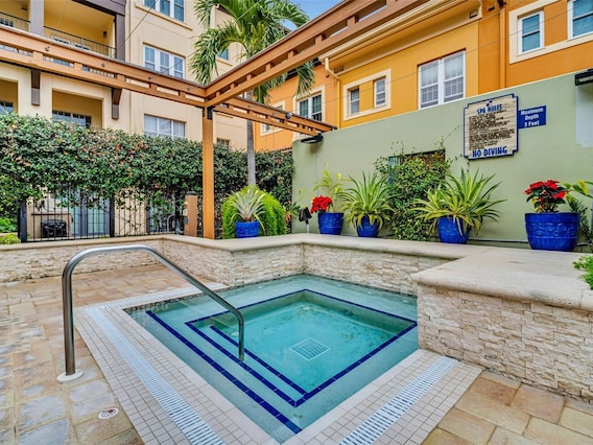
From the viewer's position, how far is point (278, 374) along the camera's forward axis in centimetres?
269

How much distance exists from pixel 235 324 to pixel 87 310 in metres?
1.85

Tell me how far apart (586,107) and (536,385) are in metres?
4.76

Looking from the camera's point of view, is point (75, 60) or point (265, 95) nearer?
point (75, 60)

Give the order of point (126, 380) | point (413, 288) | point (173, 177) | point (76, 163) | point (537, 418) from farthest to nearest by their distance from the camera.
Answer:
point (173, 177), point (76, 163), point (413, 288), point (126, 380), point (537, 418)

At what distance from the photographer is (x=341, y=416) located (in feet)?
5.95

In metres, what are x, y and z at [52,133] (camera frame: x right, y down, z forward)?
(-4.80, -1.76, 6.21)

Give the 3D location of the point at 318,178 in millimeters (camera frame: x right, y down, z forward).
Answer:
(659, -1271, 8764)

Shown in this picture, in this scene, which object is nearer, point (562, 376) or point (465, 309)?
point (562, 376)

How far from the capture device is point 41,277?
5.79 m

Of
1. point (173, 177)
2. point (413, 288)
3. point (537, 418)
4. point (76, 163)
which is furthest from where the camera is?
point (173, 177)

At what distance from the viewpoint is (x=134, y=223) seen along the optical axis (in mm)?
7462

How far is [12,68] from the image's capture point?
944cm

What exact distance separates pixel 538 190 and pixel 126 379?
5.52 meters

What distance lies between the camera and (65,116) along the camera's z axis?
1119 cm

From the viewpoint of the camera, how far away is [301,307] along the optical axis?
14.8ft

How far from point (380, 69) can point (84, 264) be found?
9.63 meters

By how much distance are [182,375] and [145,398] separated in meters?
0.30

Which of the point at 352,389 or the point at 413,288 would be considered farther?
the point at 413,288

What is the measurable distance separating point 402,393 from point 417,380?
229mm

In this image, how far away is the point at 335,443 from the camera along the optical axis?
160 centimetres

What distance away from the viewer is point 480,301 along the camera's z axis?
238cm

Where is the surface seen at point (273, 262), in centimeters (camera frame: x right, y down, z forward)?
(-44, 77, 590)
